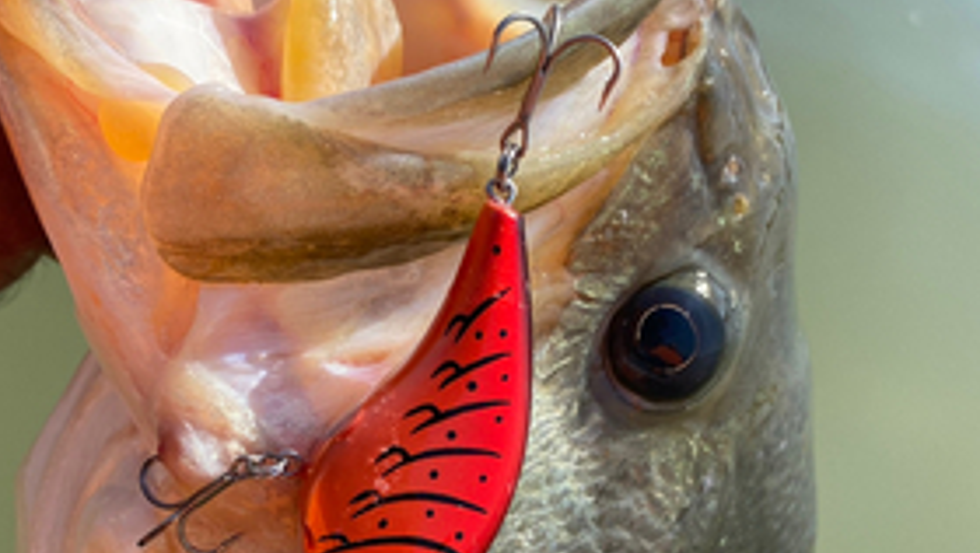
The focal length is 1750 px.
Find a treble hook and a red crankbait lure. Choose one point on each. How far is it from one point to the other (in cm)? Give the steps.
Treble hook: at (537, 85), depth ≈ 19.7 cm
Red crankbait lure: at (421, 432), depth ≈ 21.5 cm
Offset across the image ≈ 4.0 cm
Depth offset = 21.5 − 19.7 = 1.8 cm
Distance = √(offset across the image² + depth offset²) = √(4.0² + 1.8²) = 4.4 cm
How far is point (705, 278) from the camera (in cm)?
23.9
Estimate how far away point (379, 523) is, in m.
0.218
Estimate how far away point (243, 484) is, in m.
0.235
